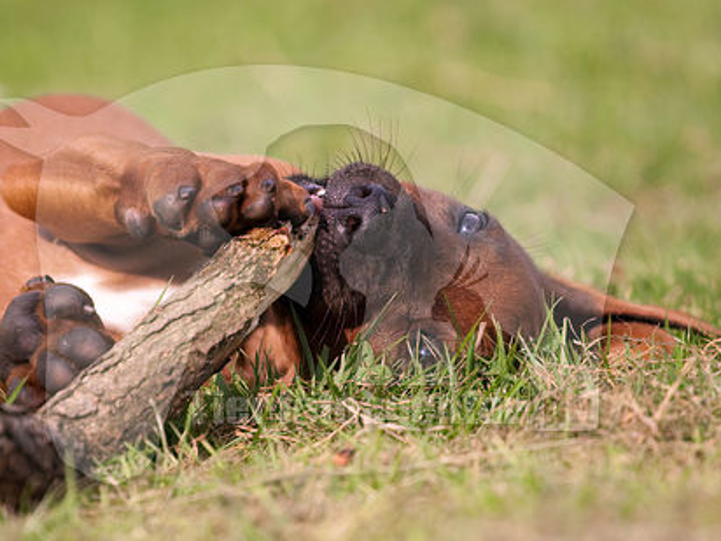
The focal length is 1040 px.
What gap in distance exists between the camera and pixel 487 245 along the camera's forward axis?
10.3 ft

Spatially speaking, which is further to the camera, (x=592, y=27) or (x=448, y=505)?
(x=592, y=27)

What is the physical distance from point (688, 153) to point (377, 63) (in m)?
2.34

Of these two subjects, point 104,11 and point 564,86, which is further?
point 104,11

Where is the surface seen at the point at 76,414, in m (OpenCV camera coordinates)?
(-0.65, 0.33, 2.35)

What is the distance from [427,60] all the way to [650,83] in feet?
5.14

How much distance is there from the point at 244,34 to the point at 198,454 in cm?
602

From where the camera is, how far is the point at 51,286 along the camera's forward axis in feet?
8.62

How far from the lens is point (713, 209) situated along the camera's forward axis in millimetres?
5570

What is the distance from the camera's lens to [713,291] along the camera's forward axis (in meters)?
4.14

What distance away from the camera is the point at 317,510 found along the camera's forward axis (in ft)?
7.28

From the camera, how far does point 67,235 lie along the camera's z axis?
10.0 ft

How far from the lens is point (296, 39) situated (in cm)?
791

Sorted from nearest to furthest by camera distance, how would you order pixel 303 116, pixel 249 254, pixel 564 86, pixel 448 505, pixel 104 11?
pixel 448 505 < pixel 249 254 < pixel 303 116 < pixel 564 86 < pixel 104 11

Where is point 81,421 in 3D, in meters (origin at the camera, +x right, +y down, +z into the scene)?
(-0.64, 0.35, 2.35)

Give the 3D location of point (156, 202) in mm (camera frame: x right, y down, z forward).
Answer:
(-518, -173, 2622)

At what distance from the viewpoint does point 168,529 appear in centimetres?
216

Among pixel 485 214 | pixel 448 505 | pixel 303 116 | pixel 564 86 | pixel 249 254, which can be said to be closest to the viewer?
pixel 448 505

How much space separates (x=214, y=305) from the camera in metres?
2.51

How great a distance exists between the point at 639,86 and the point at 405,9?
2.29m

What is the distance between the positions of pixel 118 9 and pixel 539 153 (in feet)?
14.5

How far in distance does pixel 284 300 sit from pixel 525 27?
18.9 feet

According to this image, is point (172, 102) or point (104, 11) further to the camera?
point (104, 11)
